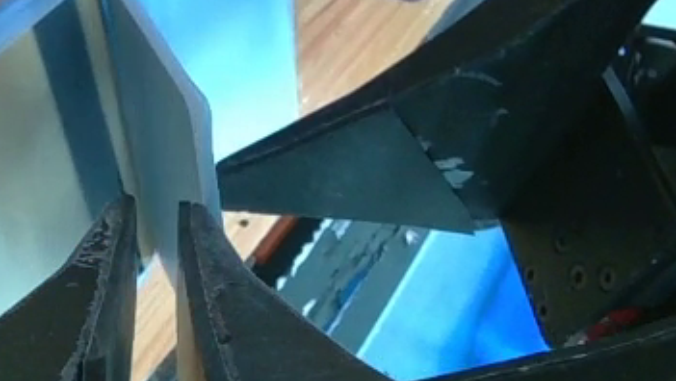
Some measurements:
In camera coordinates, point (503, 70) has a depth of 18.1 centimeters.
From the viewpoint of this photo, point (420, 31) is 39.5 centimeters away.
The distance between the lens and point (6, 220) is 16.5 centimeters.
In the comparison between point (517, 60) and point (260, 118), the closer to the camera is point (517, 60).
